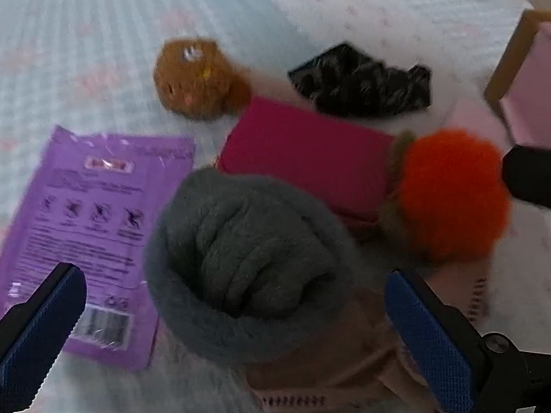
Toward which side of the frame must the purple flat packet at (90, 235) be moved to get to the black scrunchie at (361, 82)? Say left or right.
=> Right
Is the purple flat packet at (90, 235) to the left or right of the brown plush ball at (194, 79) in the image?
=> Left
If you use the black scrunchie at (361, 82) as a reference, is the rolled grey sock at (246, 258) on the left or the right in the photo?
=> Left
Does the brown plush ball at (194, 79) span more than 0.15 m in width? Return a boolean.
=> False
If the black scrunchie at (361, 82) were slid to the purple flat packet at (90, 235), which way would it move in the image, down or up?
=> Down
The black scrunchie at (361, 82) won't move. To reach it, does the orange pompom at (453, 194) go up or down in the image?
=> Up
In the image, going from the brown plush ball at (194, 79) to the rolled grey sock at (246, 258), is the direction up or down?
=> Down
